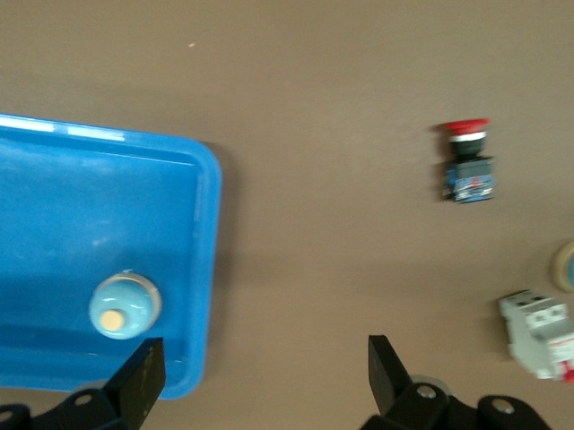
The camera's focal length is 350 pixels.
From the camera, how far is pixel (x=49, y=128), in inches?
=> ~11.8 inches
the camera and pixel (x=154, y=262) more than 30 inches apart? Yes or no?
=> no
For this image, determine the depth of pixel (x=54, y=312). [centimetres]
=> ~36.0 centimetres
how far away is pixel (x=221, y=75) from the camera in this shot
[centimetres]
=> ~33.2 centimetres
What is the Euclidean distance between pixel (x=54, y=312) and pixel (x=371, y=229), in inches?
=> ~13.5 inches
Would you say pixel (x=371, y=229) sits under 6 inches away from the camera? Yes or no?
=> no
